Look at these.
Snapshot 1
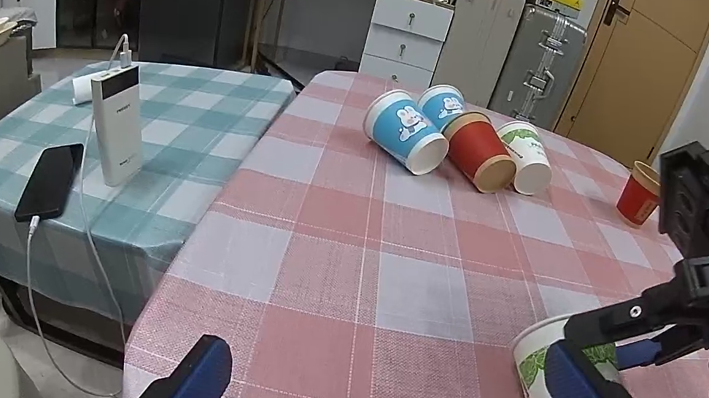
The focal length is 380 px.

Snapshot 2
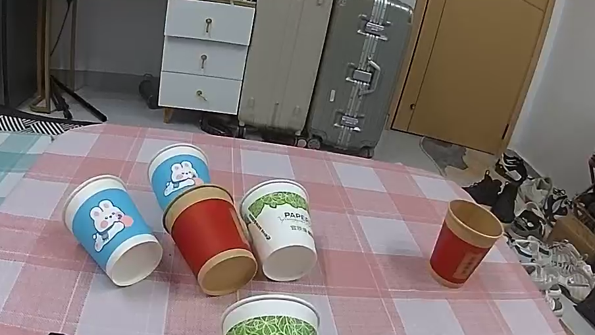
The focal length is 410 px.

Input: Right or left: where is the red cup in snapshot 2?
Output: Left.
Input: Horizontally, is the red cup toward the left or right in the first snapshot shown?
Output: Right.
